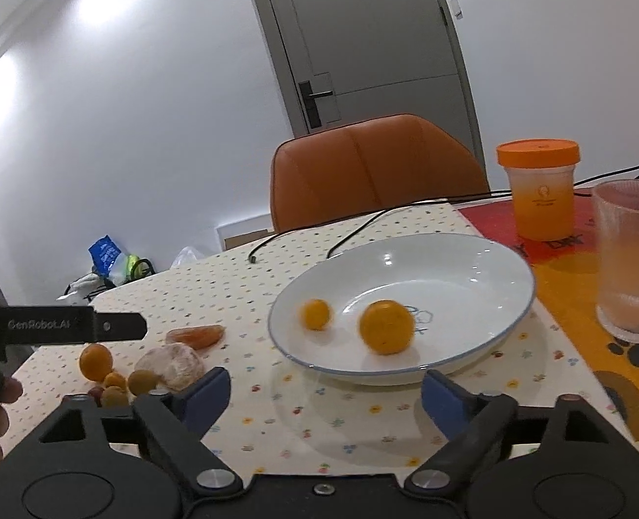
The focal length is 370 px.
1. Estimate, in the real 3D scene, the distance from the orange segment at [196, 336] to the white plate at [471, 261].
0.269 metres
2. Estimate, in the real 3D scene, the distance from the mandarin at [96, 360] to the orange-lidded jar at [541, 188].
0.510 metres
3. Estimate, in the real 3D scene, the distance from point [178, 33] to point [156, 7].
0.234 metres
4. Estimate, in the real 3D scene, the distance from point [100, 204] to the small orange fruit at [317, 314].
2.071 metres
5. Estimate, in the real 3D scene, the distance from point [375, 107] to point [362, 33].
0.385 metres
